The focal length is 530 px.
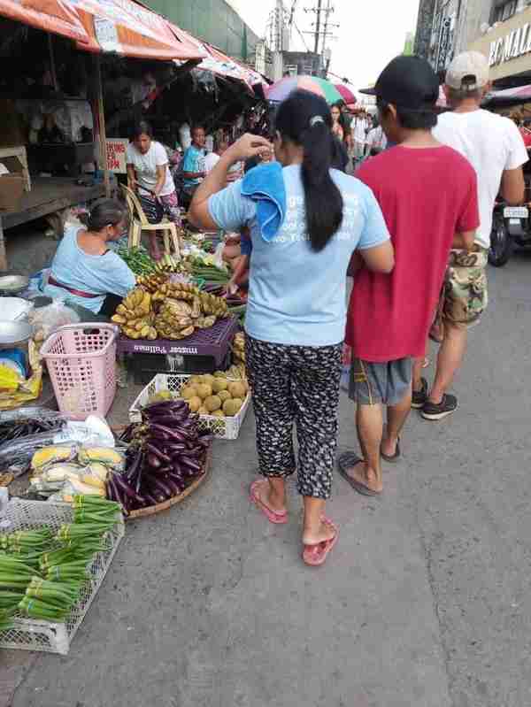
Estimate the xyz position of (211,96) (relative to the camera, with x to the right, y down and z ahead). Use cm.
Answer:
(-145, -682, 1408)

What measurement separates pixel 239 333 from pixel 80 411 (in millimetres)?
1476

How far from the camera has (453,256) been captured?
323 cm

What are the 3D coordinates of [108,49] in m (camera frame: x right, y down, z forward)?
(-1.39, -2.69, 4.68)

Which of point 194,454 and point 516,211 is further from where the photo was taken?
point 516,211

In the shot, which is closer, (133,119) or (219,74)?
(133,119)

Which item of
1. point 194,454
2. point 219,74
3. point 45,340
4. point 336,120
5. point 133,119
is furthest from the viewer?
point 219,74

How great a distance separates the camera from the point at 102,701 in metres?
1.88

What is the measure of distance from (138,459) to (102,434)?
1.01 feet

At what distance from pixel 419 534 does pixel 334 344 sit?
121 centimetres

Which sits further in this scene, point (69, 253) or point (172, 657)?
point (69, 253)

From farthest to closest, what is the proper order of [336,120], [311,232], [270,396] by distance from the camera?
[336,120]
[270,396]
[311,232]

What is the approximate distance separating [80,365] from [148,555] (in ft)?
4.54

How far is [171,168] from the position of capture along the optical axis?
35.6ft

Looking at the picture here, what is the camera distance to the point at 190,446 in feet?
9.94

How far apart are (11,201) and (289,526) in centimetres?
391

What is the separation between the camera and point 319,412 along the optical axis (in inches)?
91.0

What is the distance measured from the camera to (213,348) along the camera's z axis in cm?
381

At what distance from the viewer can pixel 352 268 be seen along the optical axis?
2451 mm

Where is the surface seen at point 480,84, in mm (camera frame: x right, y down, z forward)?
(1243, -1558, 3068)

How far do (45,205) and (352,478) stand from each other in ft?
14.3

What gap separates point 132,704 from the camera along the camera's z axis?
1.87 m

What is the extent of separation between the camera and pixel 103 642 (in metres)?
2.09
